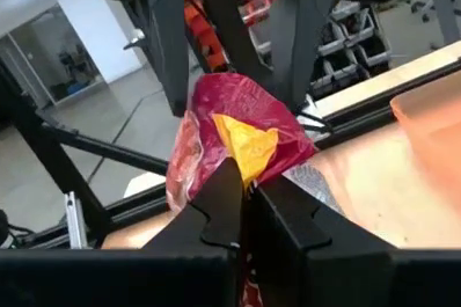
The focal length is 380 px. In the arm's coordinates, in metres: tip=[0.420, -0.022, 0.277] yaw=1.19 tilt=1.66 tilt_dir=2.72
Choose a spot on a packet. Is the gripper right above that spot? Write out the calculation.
Packet: pixel (226, 130)
Going straight down, the gripper lands at: (240, 171)
Error right in the image: about 0.001 m
Error up in the image: about -0.004 m
Image right, in the arm's axes = (cos(yaw), sin(yaw)) = (cos(1.19), sin(1.19)) = (0.372, 0.928)
Image up, in the arm's axes = (-sin(yaw), cos(yaw)) = (-0.928, 0.372)
Move = error right * image right + error up * image up = 0.001 * (0.372, 0.928) + (-0.004) * (-0.928, 0.372) = (0.004, -0.001) m
Target = tip + move = (0.420, -0.022) + (0.004, -0.001) = (0.424, -0.023) m
Distance to move = sqrt(0.004^2 + (-0.001)^2) = 0.004 m
Lined up (within 0.02 m)? 0.004 < 0.02, so yes
